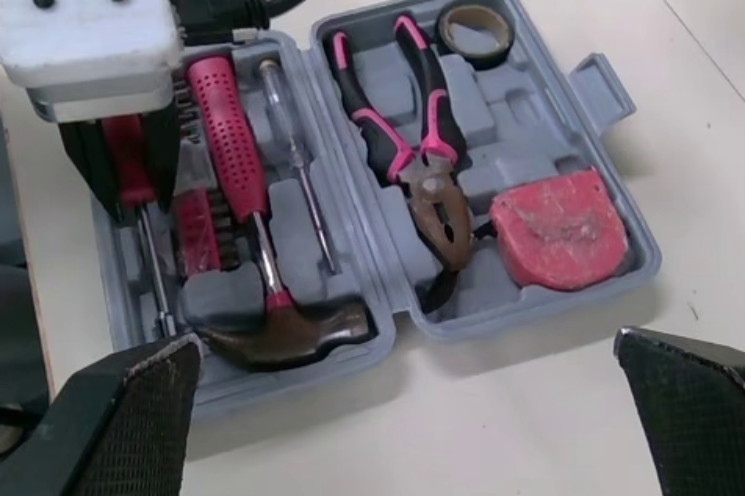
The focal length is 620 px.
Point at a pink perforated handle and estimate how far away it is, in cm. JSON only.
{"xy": [208, 75], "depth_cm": 33.0}
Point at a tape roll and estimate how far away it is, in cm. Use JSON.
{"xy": [473, 32], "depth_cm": 34.7}
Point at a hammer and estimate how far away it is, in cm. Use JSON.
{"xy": [293, 340], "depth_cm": 26.9}
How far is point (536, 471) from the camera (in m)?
0.260
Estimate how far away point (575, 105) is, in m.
0.315
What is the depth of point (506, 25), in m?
0.345
